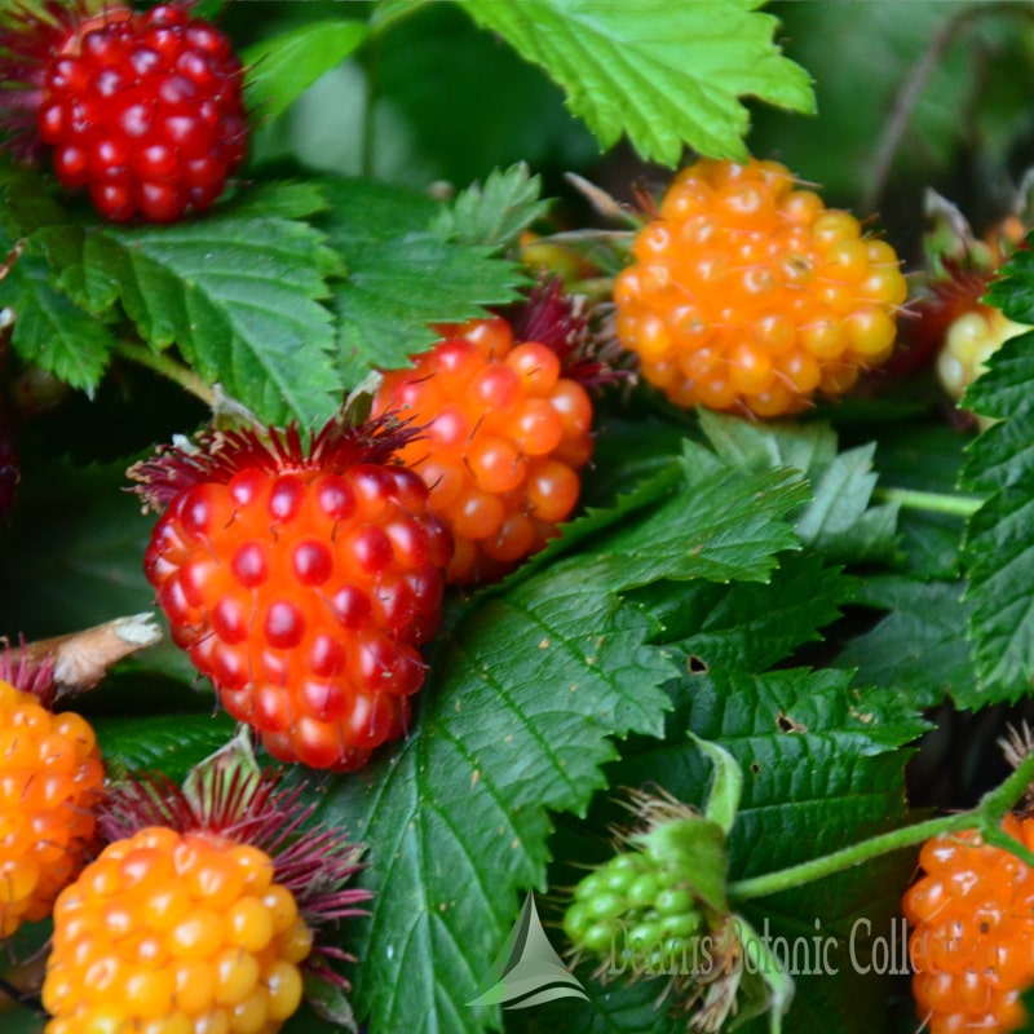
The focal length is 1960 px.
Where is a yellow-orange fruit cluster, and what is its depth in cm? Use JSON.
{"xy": [756, 294], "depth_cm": 14.0}
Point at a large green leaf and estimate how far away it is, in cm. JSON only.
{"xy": [215, 292], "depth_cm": 14.0}
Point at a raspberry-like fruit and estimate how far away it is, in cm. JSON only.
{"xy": [300, 583], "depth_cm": 12.1}
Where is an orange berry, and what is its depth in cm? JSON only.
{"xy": [498, 432], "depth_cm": 13.5}
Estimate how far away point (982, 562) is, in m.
0.133
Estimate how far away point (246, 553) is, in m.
0.121
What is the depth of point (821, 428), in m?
0.147
